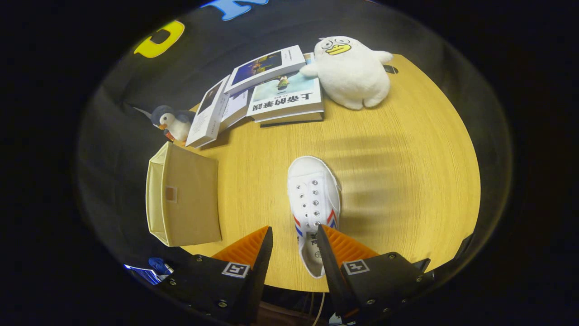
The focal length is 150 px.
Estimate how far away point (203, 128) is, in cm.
33.5
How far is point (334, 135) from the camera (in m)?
0.288
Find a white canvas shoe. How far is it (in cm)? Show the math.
Location: (314, 199)
Edge pixels: (293, 220), (341, 211)
Size in pixels = √((341 - 293)² + (220 - 211)²) = 49 px
True size ≈ 7.7 cm
Depth = focal length × true size / size in pixels = 150 × 7.7 / 49 = 23.6 cm
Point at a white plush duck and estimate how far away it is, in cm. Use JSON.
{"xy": [350, 70], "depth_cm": 18.9}
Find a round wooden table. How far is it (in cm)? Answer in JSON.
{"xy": [407, 172], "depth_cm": 22.4}
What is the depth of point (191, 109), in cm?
63.4
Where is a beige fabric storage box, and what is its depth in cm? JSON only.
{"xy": [183, 199], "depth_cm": 26.3}
